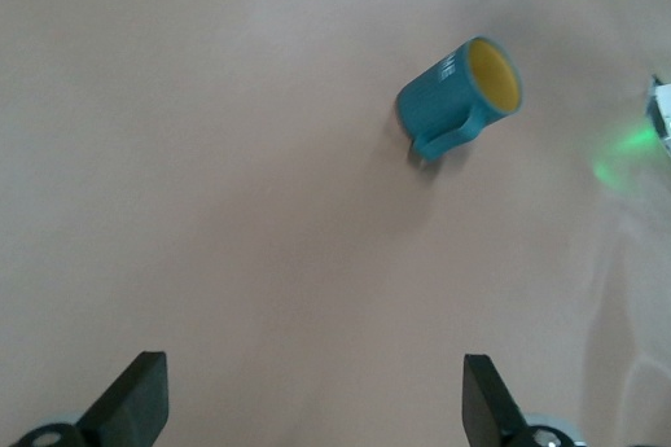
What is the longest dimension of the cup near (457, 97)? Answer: 12.2 centimeters
